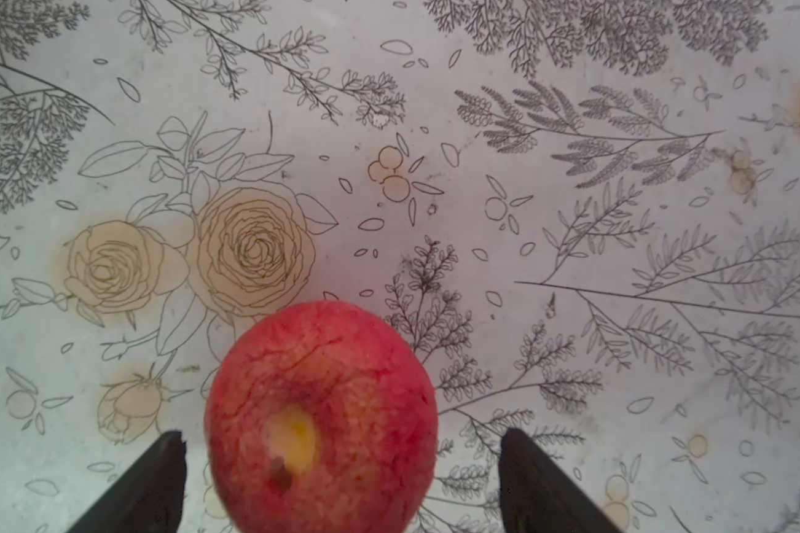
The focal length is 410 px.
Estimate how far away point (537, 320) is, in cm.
14.7
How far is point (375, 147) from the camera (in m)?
0.139
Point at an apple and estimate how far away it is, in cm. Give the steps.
Location: (319, 420)
Opposite edges: (214, 377), (426, 490)
Size in the image = √((426 − 214)² + (490 − 377)²) = 240 px
Actual size ≈ 4.9 cm
Depth = focal length × actual size / size in the image = 410 × 4.9 / 240 = 8.4 cm
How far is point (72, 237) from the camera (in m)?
0.123
